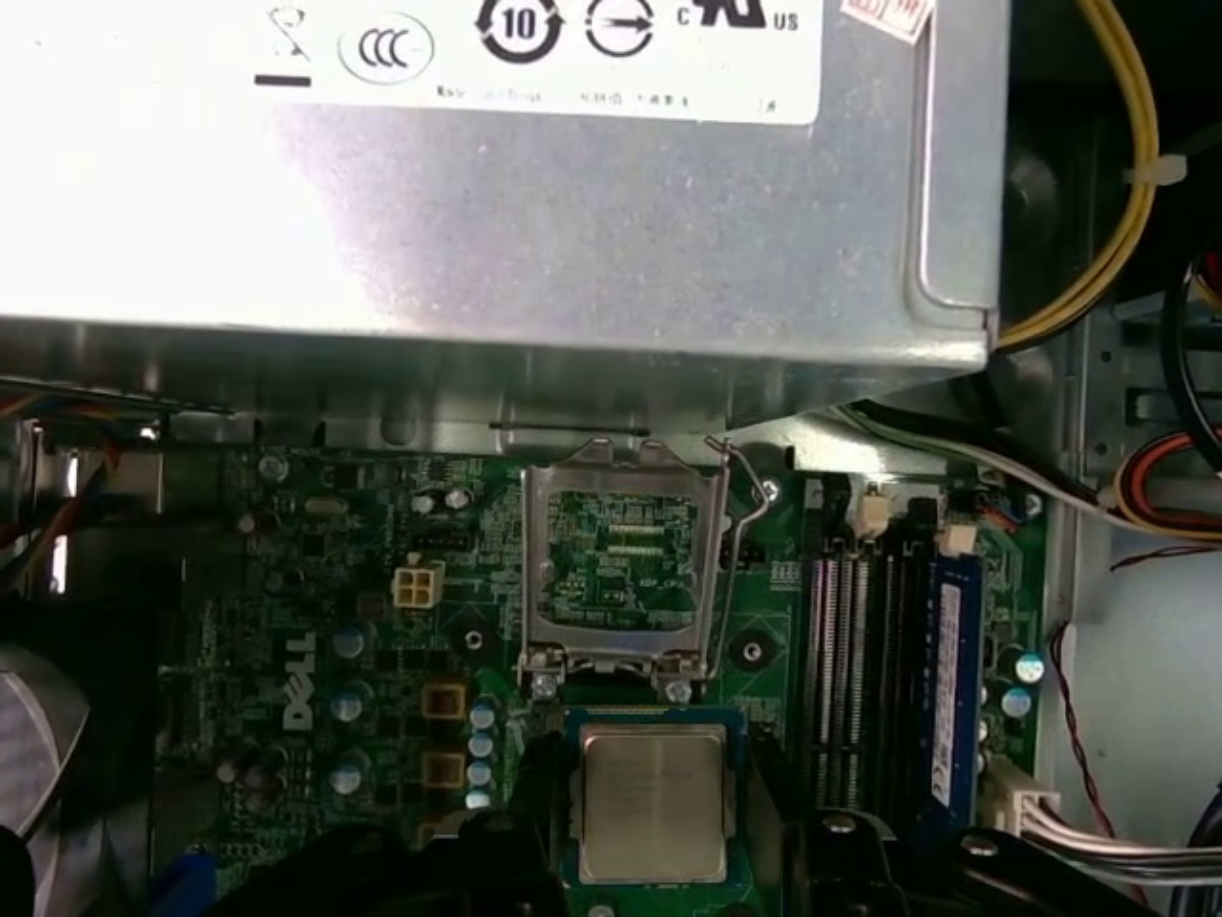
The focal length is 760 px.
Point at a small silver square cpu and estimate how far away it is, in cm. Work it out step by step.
Pixel: (652, 778)
Endpoints: (579, 804), (726, 804)
Size in pixels = 726 - 579 = 147 px
Actual size ~ 3.0 cm
Depth = focal length * actual size / size in pixels = 760 * 3.0 / 147 = 15.5 cm
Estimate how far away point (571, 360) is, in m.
0.073
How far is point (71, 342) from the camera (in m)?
0.078
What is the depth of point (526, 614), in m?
0.204
